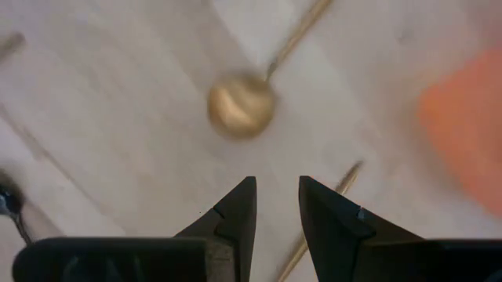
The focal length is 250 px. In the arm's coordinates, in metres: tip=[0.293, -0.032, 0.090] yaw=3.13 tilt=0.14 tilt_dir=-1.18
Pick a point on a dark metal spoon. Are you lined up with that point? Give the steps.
Dark metal spoon: pixel (11, 196)
Spot straight below the gripper: (271, 136)
Gap right in the image ≈ -0.233 m
Gap up in the image ≈ -0.058 m
Image right, in the arm's axes = (cos(yaw), sin(yaw)) = (cos(3.13), sin(3.13)) = (-1.000, 0.012)
Image up, in the arm's axes = (-sin(yaw), cos(yaw)) = (-0.012, -1.000)
Move = gap right × image right + gap up × image up = -0.233 × (-1.000, 0.012) + (-0.058) × (-0.012, -1.000) = (0.234, 0.055) m
Goal = tip + move = (0.293, -0.032) + (0.234, 0.055) = (0.527, 0.023) m
Distance to move = √(0.234² + 0.055²) = 0.240 m
Lined up (within 0.02 m)? 0.240 ≥ 0.02, so no
